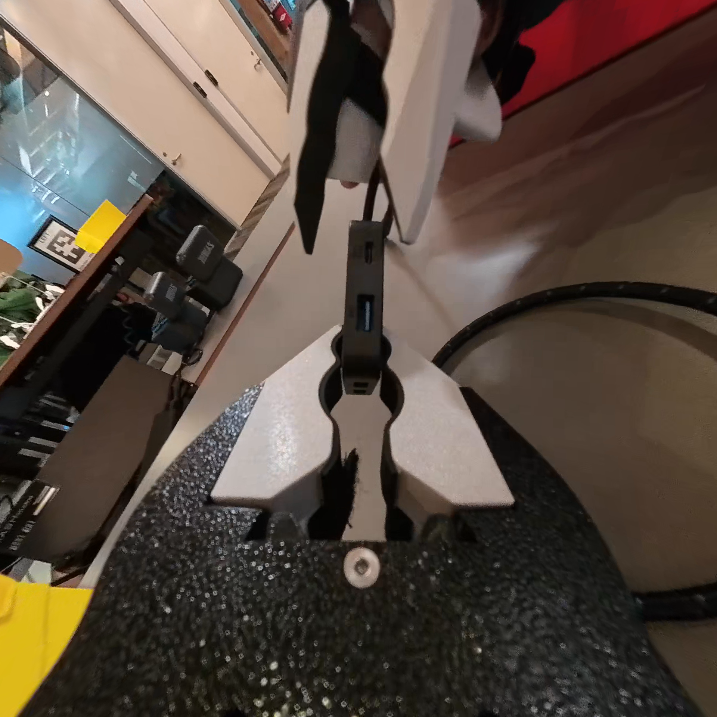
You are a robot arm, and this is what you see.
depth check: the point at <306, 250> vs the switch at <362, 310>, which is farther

Out of the point at <306, 250> and the switch at <362, 310>, the one further from the camera is the point at <306, 250>.

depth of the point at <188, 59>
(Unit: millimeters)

The depth of the point at <188, 59> is 3322 millimetres.

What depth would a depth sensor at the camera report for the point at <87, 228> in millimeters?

Along the camera's viewing axis, the point at <87, 228> is 1423 millimetres out.

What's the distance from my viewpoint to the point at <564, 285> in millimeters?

The point at <564, 285> appears at a camera distance of 153 millimetres.

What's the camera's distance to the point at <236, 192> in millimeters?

In camera coordinates, the point at <236, 192> has a depth of 3839 millimetres.

